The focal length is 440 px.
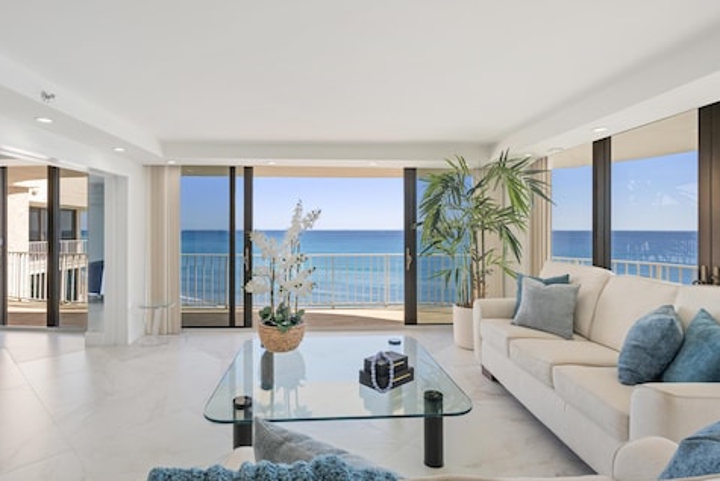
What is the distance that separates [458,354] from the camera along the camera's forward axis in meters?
4.80

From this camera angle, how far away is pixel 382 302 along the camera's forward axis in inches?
297

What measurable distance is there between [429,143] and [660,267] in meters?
2.70

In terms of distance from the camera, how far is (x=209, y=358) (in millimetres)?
4550

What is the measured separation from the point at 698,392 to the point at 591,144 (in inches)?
129

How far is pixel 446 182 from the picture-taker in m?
5.00

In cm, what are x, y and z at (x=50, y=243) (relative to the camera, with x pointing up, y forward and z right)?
(-3, 557, -404)

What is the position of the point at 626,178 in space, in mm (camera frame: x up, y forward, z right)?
(602, 4353, 2538)

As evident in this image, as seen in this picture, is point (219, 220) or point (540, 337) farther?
point (219, 220)

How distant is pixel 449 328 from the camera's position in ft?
19.7

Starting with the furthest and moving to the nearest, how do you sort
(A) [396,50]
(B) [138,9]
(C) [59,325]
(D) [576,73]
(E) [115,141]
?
(C) [59,325] > (E) [115,141] > (D) [576,73] > (A) [396,50] > (B) [138,9]

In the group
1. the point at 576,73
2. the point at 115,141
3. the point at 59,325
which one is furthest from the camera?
the point at 59,325

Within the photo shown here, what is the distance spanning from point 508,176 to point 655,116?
145 cm

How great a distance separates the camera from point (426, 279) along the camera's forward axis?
6.16 m

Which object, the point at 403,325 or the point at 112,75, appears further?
the point at 403,325

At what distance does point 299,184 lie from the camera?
43.5ft

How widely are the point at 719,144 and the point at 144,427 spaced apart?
4521 millimetres

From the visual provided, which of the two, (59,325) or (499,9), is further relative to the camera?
(59,325)

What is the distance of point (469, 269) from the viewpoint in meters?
5.11

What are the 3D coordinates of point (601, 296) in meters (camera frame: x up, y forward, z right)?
(-0.43, 3.57, 1.87)

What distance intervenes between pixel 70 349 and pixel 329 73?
4241 millimetres

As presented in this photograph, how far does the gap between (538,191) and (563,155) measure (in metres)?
0.86

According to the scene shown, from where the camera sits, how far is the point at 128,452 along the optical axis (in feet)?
8.66
